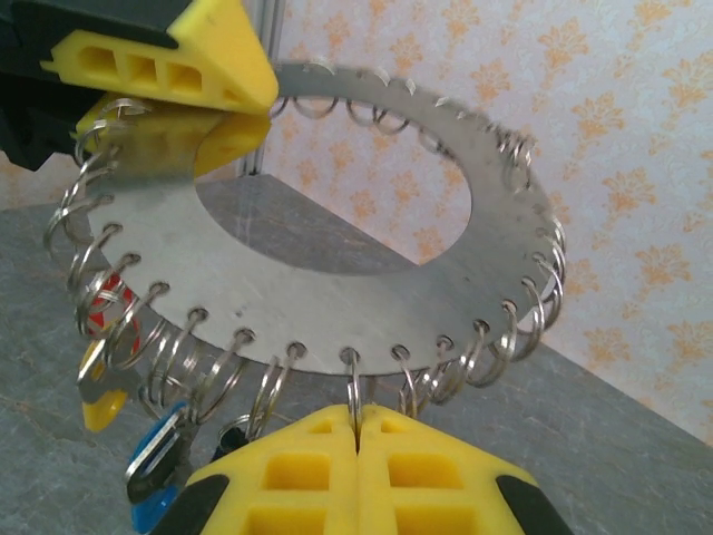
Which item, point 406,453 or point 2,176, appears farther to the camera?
point 2,176

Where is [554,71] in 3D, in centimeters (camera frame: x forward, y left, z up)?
(52.6, -23.5, 23.4)

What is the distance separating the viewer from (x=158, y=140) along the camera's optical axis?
132 millimetres

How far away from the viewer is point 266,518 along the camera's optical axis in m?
0.059

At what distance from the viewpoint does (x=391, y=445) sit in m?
0.072

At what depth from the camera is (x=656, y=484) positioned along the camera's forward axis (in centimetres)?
42.8

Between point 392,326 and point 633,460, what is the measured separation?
48.3cm

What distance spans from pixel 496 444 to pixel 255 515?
1.371ft

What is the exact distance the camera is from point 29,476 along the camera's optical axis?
29.9 centimetres

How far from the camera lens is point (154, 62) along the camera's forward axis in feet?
0.414

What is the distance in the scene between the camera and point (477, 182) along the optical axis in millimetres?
145

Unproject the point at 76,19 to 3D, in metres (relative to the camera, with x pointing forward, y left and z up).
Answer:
(0.108, 0.071, 0.061)

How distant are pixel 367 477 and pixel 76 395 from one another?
1.273 ft

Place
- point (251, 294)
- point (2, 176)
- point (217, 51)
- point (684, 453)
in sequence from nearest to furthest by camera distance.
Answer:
point (251, 294) < point (217, 51) < point (684, 453) < point (2, 176)

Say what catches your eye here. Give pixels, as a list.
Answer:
- keyring (335, 290)

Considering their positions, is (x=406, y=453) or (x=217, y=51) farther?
(x=217, y=51)

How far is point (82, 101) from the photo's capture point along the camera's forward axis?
0.488 ft

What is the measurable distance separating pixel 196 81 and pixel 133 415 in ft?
1.046
